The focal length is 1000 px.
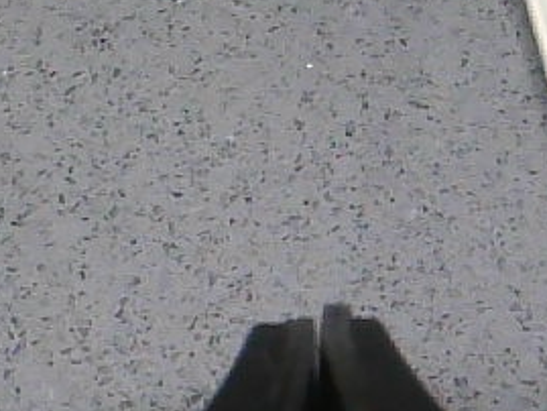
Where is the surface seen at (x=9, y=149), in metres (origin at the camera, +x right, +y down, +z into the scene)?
(-0.078, -0.017, 0.301)

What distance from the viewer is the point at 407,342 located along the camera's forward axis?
0.269m

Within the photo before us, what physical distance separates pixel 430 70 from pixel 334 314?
0.088m

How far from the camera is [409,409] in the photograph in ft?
0.294

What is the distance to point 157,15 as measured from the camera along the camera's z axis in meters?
0.323

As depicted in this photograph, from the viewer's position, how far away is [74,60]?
1.035 feet

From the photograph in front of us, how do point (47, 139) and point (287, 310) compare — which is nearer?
point (287, 310)

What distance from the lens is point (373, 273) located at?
0.914ft

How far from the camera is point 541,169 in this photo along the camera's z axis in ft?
0.959

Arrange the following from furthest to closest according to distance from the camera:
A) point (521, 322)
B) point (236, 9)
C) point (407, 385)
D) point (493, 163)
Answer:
point (236, 9), point (493, 163), point (521, 322), point (407, 385)

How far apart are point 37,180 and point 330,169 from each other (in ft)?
0.280

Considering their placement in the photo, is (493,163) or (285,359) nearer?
(285,359)

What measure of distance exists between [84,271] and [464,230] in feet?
0.352

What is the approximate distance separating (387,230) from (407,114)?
1.59 inches

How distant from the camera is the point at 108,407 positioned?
0.263 m

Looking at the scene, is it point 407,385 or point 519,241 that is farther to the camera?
point 519,241

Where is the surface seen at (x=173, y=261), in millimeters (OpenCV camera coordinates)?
(-28, 16, 282)

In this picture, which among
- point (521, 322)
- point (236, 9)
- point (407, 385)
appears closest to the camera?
point (407, 385)

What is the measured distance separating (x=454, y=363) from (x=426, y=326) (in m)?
0.012

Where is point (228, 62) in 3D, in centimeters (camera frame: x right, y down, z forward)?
(-1.4, -4.5, 31.4)

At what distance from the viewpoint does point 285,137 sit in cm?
30.0

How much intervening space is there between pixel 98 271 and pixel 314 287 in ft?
0.197

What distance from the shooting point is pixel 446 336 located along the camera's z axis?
10.59 inches
